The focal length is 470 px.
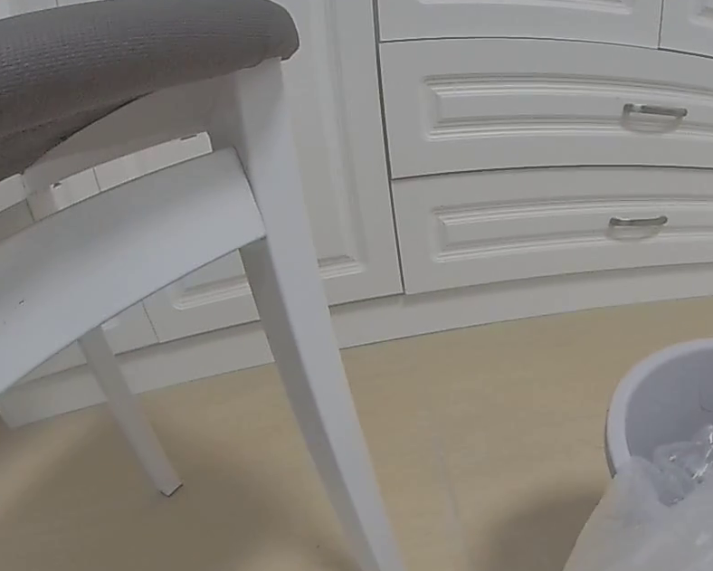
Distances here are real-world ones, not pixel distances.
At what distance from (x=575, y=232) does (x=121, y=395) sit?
0.674 metres

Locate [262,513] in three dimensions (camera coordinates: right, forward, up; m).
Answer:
(-0.121, 0.515, -0.250)

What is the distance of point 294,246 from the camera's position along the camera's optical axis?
8.84 inches

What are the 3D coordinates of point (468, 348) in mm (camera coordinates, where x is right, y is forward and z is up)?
(175, 740, -97)

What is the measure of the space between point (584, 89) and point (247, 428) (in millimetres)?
676

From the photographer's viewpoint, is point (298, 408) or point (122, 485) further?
point (122, 485)

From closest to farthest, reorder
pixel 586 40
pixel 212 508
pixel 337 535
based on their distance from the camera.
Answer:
pixel 337 535 < pixel 212 508 < pixel 586 40

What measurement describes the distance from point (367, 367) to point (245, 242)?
0.563m

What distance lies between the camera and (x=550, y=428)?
20.87 inches

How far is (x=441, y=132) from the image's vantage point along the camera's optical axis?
664mm

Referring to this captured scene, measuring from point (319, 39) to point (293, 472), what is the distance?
54.0cm

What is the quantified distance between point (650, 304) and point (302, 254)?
0.780 m

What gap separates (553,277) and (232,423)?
1.836ft

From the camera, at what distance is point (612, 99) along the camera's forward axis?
63.0cm

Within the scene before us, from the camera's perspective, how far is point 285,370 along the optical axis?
0.250 m

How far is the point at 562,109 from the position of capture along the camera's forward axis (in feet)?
2.104

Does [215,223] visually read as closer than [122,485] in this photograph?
Yes

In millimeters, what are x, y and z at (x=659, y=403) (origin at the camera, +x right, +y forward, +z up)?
(189, 249, -67)

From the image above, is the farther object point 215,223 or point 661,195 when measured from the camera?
point 661,195

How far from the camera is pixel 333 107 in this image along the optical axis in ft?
2.147

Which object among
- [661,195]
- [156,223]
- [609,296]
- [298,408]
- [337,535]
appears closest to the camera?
[156,223]

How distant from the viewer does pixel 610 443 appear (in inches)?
7.57

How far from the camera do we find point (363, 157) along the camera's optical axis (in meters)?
0.682
